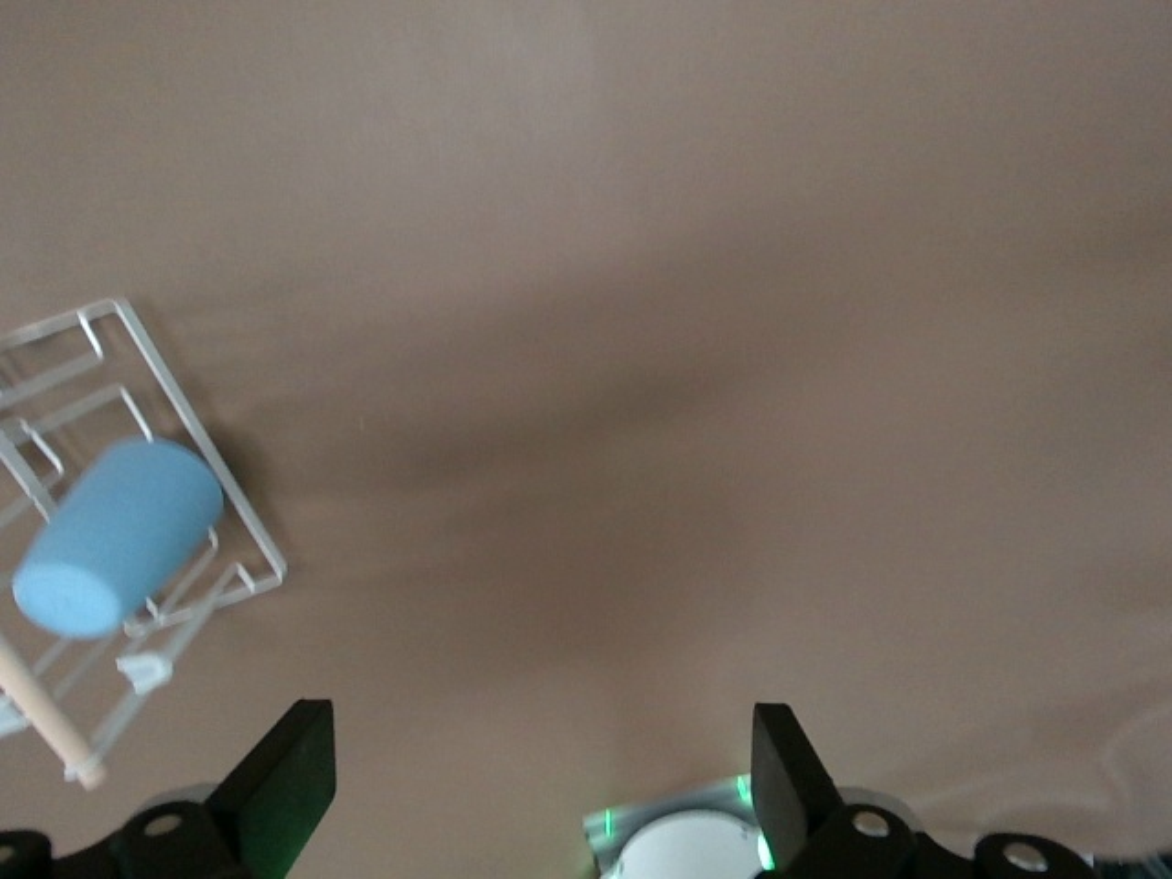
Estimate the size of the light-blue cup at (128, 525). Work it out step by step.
Real size ≈ 13.7 cm
Edge pixels: (45, 627), (189, 451)
Apparent size = √((189 − 45)² + (627 − 451)²) = 227 px
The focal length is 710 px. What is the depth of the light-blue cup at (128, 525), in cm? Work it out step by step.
Distance = focal length × real size / apparent size = 710 × 13.7 / 227 = 42.9 cm
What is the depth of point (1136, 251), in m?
0.504
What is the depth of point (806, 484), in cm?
55.4
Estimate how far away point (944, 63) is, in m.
0.447
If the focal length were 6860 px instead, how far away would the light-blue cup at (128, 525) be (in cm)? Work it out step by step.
Distance = focal length × real size / apparent size = 6860 × 13.7 / 227 = 414.0 cm
